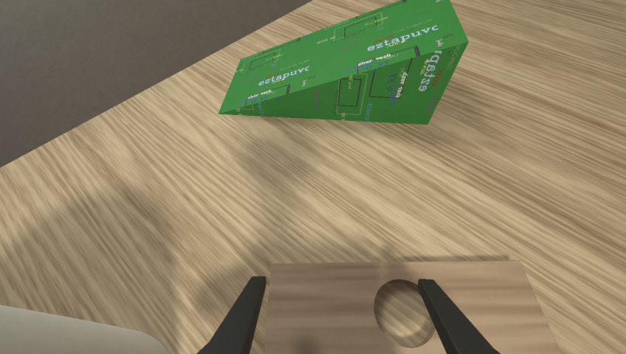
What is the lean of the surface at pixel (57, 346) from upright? 2 deg
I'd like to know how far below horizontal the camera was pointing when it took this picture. 56 deg
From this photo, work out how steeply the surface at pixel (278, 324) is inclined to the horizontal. 0 deg
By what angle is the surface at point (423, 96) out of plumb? 0 deg
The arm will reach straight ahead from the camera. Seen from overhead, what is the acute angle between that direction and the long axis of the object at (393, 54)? 84 deg
